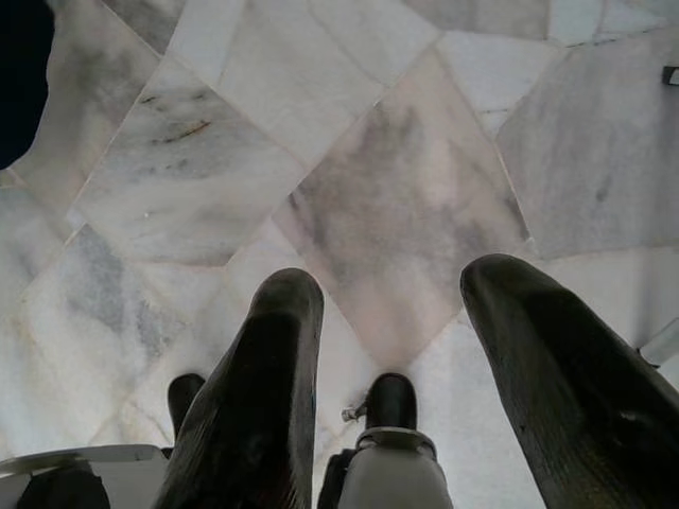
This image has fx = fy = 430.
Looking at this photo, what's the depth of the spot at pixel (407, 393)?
From the lens, the spot at pixel (407, 393) is about 60.0cm away.

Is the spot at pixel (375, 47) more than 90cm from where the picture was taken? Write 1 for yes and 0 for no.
0

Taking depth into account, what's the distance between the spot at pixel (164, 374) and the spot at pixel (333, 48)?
Between the spot at pixel (164, 374) and the spot at pixel (333, 48), the distance is 58.9cm.

